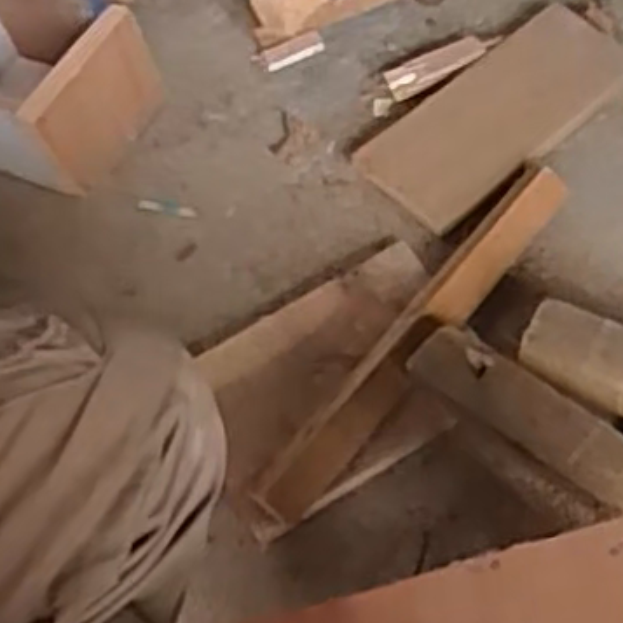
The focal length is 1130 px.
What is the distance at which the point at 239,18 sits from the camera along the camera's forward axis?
1019mm

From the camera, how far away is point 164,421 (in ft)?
1.63

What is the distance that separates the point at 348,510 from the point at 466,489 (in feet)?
0.27

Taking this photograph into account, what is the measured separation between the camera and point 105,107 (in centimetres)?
94.2

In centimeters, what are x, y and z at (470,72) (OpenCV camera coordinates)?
(13.2, -20.0, 92.4)

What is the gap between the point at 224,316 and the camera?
0.87 m

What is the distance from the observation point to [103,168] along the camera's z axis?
0.96 meters

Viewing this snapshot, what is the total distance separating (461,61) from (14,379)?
56.5cm

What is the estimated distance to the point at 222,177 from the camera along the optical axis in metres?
0.93

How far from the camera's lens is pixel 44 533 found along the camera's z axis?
476mm

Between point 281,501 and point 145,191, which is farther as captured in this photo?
point 145,191

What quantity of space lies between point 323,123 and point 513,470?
0.34m

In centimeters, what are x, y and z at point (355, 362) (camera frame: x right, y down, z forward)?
(3.2, 3.5, 79.9)

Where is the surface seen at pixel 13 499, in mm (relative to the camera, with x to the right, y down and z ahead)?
(-116, 73, 471)

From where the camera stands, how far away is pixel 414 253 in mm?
831

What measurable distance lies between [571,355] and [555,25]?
34.2 centimetres

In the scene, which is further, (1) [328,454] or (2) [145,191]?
(2) [145,191]

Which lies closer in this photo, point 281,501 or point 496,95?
point 281,501

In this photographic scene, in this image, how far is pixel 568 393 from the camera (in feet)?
2.39

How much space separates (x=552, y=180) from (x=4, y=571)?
1.700ft

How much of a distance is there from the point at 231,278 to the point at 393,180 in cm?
14.7
